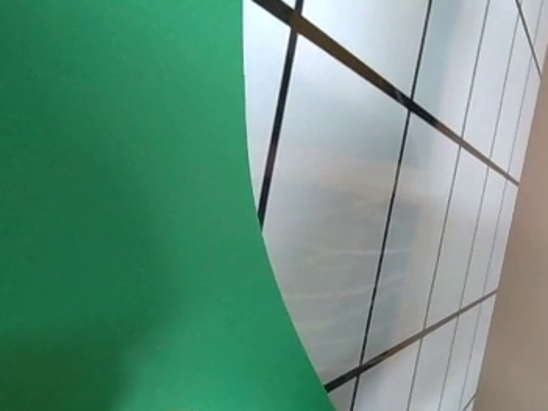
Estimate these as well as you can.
Input: please estimate depth for the spot at pixel 331,32
Round it.
Output: 16 cm
Input: how much further back is the spot at pixel 283,7 compared to the spot at pixel 156,155
Round it.
Output: 3 cm
Input: Taking 15 cm as the threshold, is the spot at pixel 442,253 beyond it from the camera? (yes/no)
Output: yes
Input: camera to the spot at pixel 325,252 distance pls
Round it.
Output: 18 cm
Input: How far away from the viewer does the spot at pixel 139,186 sit? Round it.
Output: 10 cm
